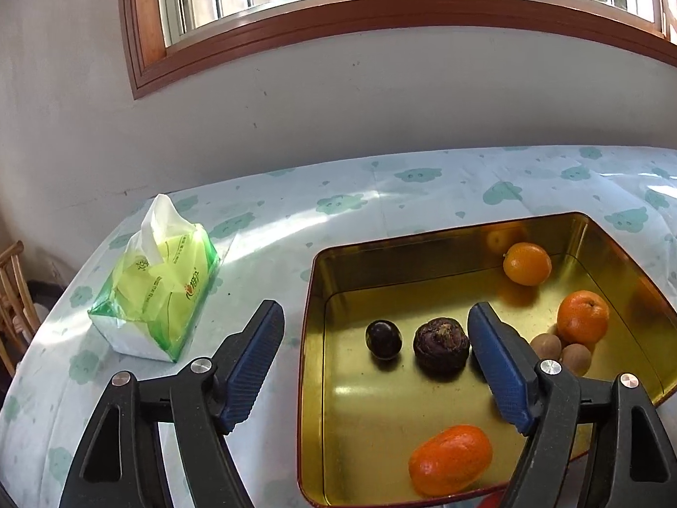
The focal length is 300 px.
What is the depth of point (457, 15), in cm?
44.7
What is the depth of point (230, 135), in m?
0.59
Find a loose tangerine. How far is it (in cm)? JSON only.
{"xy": [448, 461], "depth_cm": 10.0}
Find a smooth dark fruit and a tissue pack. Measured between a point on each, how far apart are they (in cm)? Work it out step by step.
Smooth dark fruit: pixel (384, 339), depth ≈ 18.4 cm
Tissue pack: pixel (153, 294), depth ≈ 19.2 cm
Gap in the image plane ≈ 18.7 cm
Depth gap = 19.2 − 18.4 = 0.8 cm
Distance = √(gap in the image plane² + depth gap²) = √(18.7² + 0.8²) = 18.7 cm
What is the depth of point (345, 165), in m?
0.48
